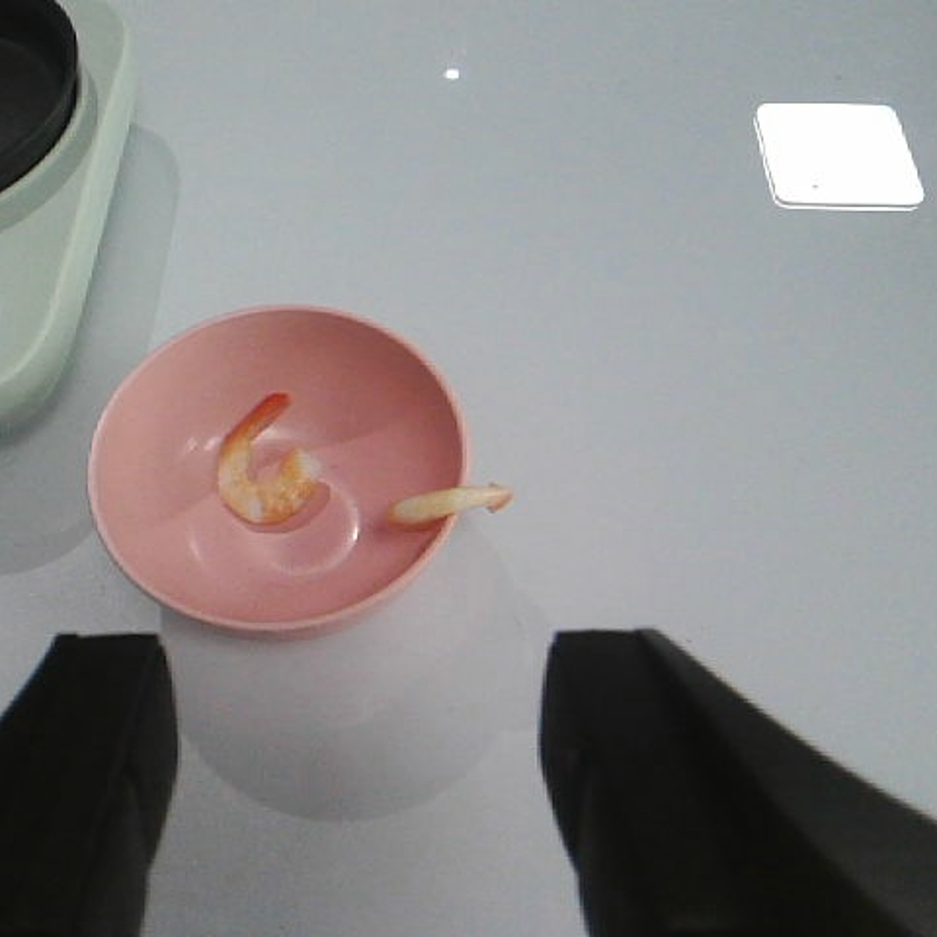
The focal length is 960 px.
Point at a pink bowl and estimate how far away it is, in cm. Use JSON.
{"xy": [373, 410], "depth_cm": 39.0}
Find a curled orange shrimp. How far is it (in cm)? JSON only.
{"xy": [274, 498], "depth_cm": 38.7}
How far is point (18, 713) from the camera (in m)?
0.096
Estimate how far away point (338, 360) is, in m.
0.386
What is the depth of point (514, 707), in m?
0.351
